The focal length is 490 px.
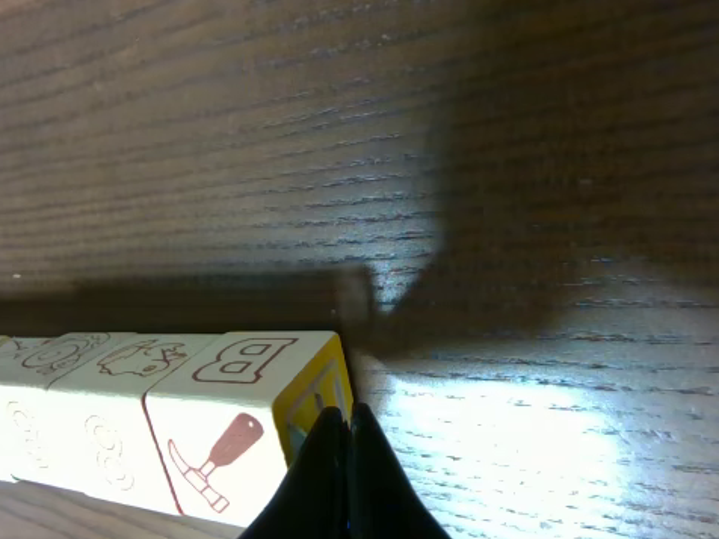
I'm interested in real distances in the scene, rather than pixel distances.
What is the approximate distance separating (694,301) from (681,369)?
1.3 centimetres

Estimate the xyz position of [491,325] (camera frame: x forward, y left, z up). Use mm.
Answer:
(96, -25, -11)

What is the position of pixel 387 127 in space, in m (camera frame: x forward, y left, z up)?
(0.090, -0.005, 0.026)

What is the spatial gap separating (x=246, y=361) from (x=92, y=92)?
7.3 cm

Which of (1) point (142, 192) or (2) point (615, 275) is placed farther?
(1) point (142, 192)

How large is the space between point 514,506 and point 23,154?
0.489 ft

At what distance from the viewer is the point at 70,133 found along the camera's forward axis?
0.384 ft

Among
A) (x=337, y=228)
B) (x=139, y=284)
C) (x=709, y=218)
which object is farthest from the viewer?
(x=139, y=284)

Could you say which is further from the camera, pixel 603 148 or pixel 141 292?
pixel 141 292

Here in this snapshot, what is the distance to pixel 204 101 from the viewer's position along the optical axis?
101mm

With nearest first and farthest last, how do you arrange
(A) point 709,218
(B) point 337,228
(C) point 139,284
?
(A) point 709,218
(B) point 337,228
(C) point 139,284

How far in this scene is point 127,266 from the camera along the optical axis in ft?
0.409

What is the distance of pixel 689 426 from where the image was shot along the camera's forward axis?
9.0 centimetres

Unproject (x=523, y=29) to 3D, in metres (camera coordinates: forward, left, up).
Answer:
(0.078, -0.026, 0.038)

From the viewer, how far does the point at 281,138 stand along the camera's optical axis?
3.86 inches

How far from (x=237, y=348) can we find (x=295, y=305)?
0.052 ft

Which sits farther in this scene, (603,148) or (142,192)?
(142,192)

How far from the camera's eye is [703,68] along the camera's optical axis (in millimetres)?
72

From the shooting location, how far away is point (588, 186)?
0.271 ft

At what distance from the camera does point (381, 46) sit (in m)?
0.086

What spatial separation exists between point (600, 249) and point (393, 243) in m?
0.036

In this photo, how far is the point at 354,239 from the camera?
100 mm

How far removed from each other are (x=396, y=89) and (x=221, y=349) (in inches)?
2.59
